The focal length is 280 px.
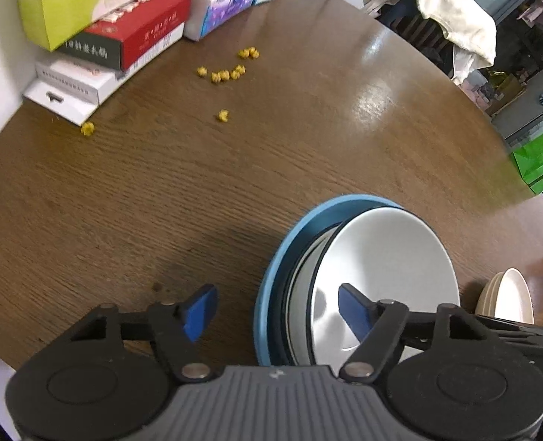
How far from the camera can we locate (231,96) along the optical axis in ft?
0.811

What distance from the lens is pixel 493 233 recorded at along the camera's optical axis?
36.7 cm

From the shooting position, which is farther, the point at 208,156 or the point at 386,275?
the point at 208,156

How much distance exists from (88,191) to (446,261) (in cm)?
24.7

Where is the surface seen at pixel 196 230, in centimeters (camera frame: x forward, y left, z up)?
(19.3, 5.3, -0.7)

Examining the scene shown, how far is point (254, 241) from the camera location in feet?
0.678

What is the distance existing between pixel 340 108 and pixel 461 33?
1.279 m

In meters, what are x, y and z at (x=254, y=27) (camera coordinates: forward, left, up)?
(0.307, 0.024, 0.257)

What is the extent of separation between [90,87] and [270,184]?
176 mm

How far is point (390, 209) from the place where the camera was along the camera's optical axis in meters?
0.142

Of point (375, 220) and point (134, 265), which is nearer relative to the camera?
point (375, 220)

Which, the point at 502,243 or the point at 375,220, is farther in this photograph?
the point at 502,243

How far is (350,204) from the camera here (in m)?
0.150

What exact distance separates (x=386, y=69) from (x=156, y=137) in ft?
1.296

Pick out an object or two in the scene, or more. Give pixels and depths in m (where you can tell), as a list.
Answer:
- cloth (447, 16): 0.846 m
- red box (130, 43): 0.166 m
- blue bowl (310, 218)

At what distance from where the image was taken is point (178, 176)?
0.201 meters

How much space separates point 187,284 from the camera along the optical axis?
0.584 feet

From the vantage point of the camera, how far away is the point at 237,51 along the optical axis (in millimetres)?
274
